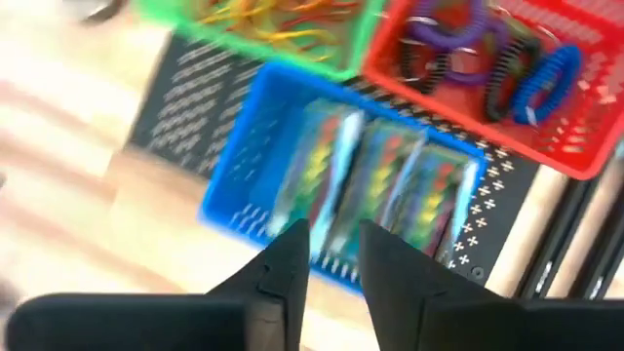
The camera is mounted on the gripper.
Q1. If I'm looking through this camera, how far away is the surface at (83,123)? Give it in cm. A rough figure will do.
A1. Approximately 42 cm.

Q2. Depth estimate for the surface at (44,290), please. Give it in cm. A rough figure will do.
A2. Approximately 44 cm.

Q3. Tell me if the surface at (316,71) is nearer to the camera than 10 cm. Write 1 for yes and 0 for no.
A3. 0

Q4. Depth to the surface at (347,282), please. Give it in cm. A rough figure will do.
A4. Approximately 20 cm.

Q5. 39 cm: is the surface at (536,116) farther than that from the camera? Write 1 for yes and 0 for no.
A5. 0

